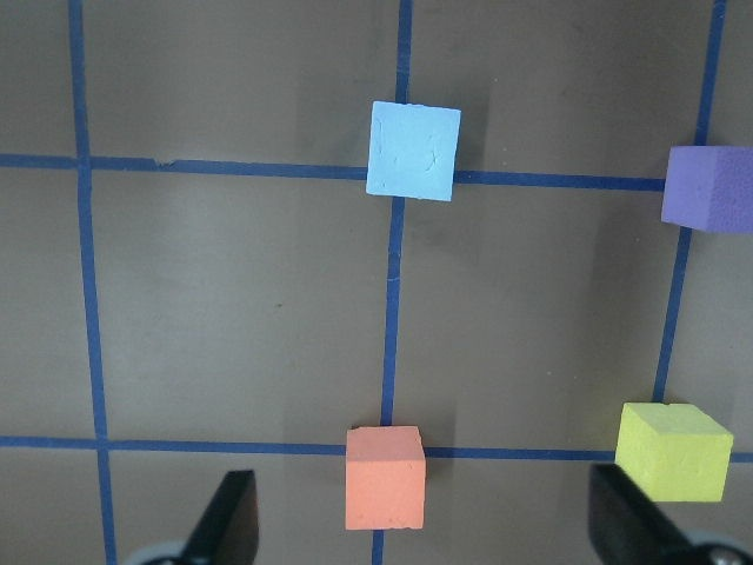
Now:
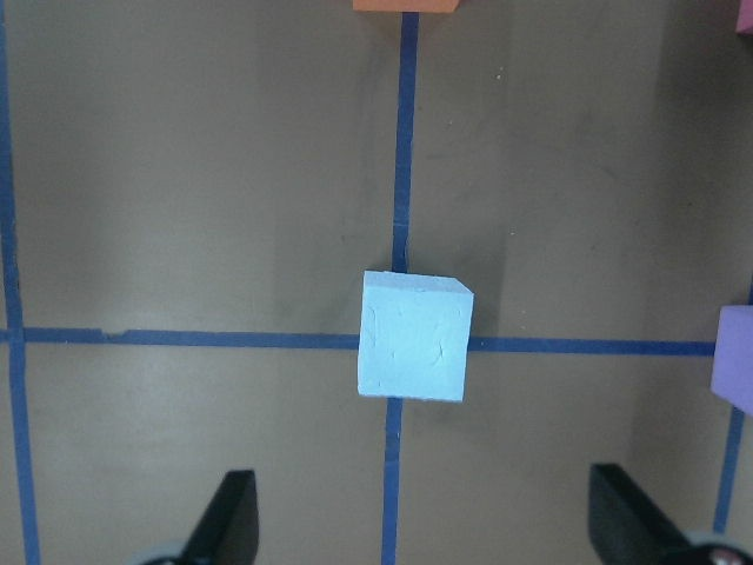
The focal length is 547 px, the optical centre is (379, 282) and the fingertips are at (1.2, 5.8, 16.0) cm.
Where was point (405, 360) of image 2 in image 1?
[404, 166]
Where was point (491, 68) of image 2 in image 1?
out of view
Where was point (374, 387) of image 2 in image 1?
[380, 188]
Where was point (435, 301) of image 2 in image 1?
[430, 116]
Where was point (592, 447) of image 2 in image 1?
[562, 268]
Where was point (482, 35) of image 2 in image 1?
out of view
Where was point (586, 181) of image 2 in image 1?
[558, 35]
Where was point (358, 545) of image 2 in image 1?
[365, 350]
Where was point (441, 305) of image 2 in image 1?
[435, 119]
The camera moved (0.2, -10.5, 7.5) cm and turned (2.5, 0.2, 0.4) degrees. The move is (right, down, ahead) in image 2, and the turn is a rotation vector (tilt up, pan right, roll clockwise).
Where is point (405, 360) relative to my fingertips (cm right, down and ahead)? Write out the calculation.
Match in image 1: (404, 166)
Lens distortion: small
Without the rotation = (404, 166) rotated by (-2.5, -0.2, -0.4) degrees = (401, 191)
Disparity in y = 191 − 360 = -169 px
Pixels from centre = 191 − 282 = -91 px
Depth = (focal length × move down − pixels from centre × move ahead) / disparity = (547 × (-10.5) − (-91) × 7.5) / (-169) = (-5743.5 − (-682.5)) / (-169) = -5061 / (-169) = 29.9 cm
Right of the camera = (x − centre x) × depth / focal length = (405 − 379) × 29.9 / 547 = 1.4 cm
Down from the camera = (y − centre y) × depth / focal length = (360 − 282) × 29.9 / 547 = 4.3 cm
Offset = (right, down, depth) − fingertips = (1.4, 4.3, 29.9) − (1.2, 5.8, 16.0) = (0.2, -1.5, 13.9) cm
Between the fingers? no
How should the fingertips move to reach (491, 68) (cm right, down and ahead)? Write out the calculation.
Match in image 1: out of view, so can't triangulate
Depth ≈ 32.7 cm
Right of the camera = (x − centre x) × depth / focal length = (491 − 379) × 32.7 / 547 = 6.7 cm
Down from the camera = (y − centre y) × depth / focal length = (68 − 282) × 32.7 / 547 = -12.8 cm
Offset = (right, down, depth) − fingertips = (6.7, -12.8, 32.7) − (1.2, 5.8, 16.0) = (5.5, -18.6, 16.7) cm
Between the fingers? no
